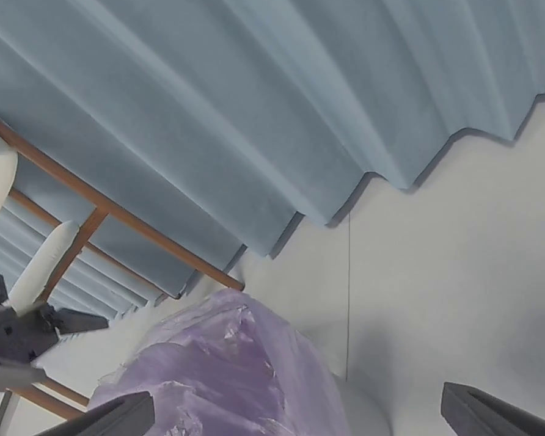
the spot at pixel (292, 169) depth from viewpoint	58 centimeters.
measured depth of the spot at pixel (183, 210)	78 centimeters.
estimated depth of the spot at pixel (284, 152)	57 centimeters.
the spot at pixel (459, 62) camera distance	41 centimeters.
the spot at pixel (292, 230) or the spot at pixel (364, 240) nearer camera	The spot at pixel (364, 240).
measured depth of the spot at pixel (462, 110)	50 centimeters.
